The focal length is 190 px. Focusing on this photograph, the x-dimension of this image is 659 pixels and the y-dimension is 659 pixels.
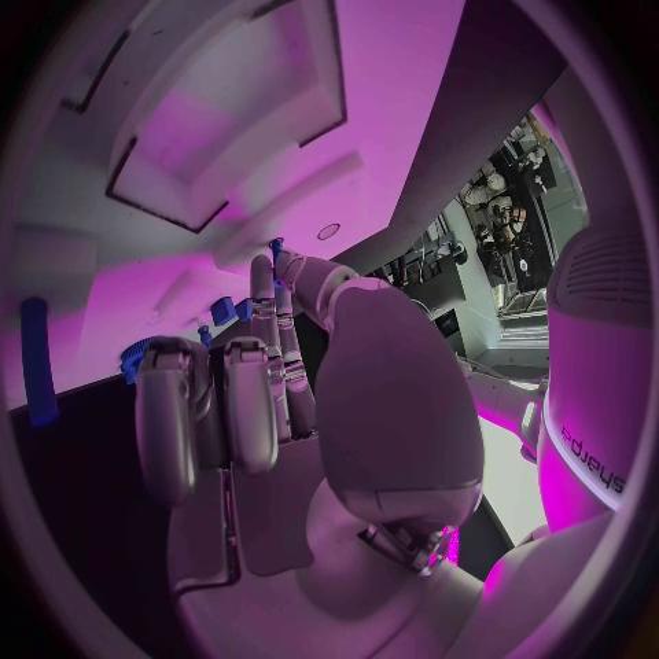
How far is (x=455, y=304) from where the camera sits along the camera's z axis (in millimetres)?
1257

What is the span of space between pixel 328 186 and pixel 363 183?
0.03 m

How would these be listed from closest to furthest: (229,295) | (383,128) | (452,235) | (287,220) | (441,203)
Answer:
1. (383,128)
2. (287,220)
3. (229,295)
4. (441,203)
5. (452,235)

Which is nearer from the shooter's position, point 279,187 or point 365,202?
point 279,187

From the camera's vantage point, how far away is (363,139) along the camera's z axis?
7.8 centimetres

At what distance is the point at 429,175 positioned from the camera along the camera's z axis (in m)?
0.15

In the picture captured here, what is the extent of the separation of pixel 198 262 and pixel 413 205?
0.852 feet

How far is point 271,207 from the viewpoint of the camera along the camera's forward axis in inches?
3.80

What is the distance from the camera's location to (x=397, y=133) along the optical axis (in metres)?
0.08

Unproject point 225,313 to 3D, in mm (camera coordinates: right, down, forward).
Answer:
(-92, -11, 159)

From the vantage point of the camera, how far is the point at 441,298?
1293 millimetres

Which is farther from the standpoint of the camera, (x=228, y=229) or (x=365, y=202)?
(x=365, y=202)

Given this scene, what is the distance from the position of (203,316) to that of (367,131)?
195mm

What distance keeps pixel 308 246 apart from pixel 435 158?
14.2 cm

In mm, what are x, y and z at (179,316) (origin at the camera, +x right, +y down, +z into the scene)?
(-138, -9, 146)

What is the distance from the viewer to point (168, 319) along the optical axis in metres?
0.14

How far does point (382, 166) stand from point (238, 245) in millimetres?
107

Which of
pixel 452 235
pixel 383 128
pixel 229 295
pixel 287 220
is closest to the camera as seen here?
pixel 383 128

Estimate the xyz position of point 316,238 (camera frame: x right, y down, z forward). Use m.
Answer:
(-0.006, -0.064, 0.157)

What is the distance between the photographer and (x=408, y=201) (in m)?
0.20

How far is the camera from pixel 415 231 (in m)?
0.36

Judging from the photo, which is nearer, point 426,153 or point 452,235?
point 426,153

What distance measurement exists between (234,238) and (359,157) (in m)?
0.09
